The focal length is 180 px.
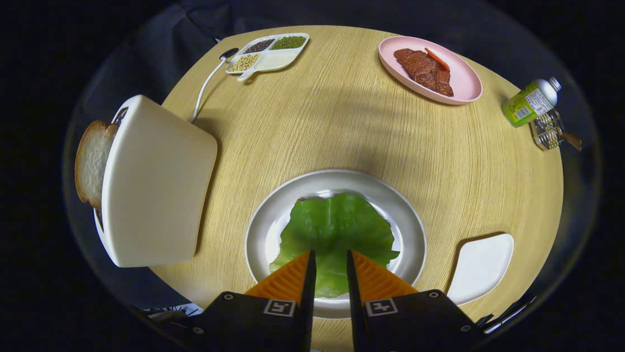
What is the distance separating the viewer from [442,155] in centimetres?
20.7

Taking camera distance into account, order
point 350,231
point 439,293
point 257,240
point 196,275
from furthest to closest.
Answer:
1. point 196,275
2. point 257,240
3. point 350,231
4. point 439,293

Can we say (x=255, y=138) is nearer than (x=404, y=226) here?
No

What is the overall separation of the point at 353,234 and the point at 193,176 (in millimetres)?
210

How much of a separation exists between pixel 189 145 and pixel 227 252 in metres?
0.17

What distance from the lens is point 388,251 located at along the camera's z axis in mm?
164

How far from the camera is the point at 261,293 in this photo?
80mm

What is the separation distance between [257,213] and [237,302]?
0.14m

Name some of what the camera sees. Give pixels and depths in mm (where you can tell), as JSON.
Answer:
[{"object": "cream toaster", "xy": [155, 186]}, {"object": "green lettuce leaf", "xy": [336, 232], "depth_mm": 176}, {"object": "round white plate", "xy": [260, 234], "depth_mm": 206}]

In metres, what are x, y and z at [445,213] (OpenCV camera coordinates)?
(0.171, 0.056, 0.190)

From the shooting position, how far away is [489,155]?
0.19 meters

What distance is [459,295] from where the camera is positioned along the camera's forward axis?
149 mm

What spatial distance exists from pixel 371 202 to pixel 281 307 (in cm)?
16.2

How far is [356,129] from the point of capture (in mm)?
234

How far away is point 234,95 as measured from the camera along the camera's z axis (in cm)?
28.9

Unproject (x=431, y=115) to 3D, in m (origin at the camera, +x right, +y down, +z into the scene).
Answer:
(0.176, -0.107, 0.222)

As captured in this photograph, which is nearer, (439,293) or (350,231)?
(439,293)

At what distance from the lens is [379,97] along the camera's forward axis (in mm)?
241
